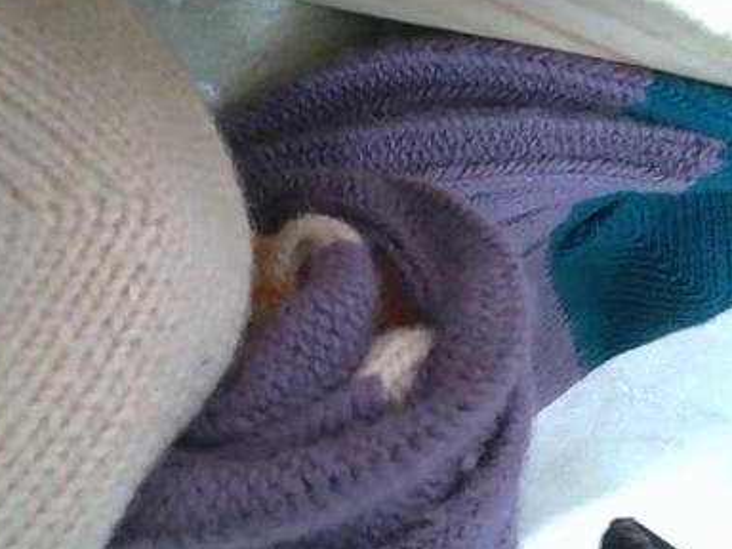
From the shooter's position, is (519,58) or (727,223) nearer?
(519,58)

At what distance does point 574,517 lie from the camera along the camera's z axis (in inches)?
7.42

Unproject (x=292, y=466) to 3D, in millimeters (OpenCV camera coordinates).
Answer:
(-6, 16, 61)

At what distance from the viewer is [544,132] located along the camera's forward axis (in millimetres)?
92

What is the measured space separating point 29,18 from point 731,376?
230 mm

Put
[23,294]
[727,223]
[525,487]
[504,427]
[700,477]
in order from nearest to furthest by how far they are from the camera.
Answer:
[23,294] → [504,427] → [727,223] → [525,487] → [700,477]

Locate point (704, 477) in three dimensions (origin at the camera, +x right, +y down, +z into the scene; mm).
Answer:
(110, 67, 244)

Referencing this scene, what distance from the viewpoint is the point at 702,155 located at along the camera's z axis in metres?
0.099

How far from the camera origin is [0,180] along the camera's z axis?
4.9 cm

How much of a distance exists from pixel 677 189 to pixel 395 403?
58mm

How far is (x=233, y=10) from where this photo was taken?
3.39 inches

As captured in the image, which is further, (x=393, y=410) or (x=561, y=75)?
(x=561, y=75)

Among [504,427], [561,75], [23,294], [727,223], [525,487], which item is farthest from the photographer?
[525,487]

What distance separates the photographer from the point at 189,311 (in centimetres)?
5.4

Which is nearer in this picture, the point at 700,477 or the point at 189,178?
the point at 189,178

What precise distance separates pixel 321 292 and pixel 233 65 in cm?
3.5

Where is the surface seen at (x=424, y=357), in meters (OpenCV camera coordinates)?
(0.005, 0.008, 0.069)

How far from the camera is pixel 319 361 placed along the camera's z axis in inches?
2.60

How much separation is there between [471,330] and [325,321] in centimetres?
1.4

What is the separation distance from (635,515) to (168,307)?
198 mm

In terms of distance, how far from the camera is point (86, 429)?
0.161 feet

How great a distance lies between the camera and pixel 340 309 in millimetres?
68
